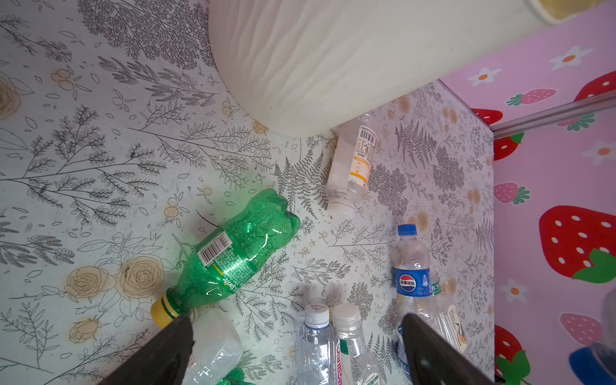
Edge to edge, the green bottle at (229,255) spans 2.2 inches.
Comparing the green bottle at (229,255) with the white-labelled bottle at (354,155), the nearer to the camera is the green bottle.
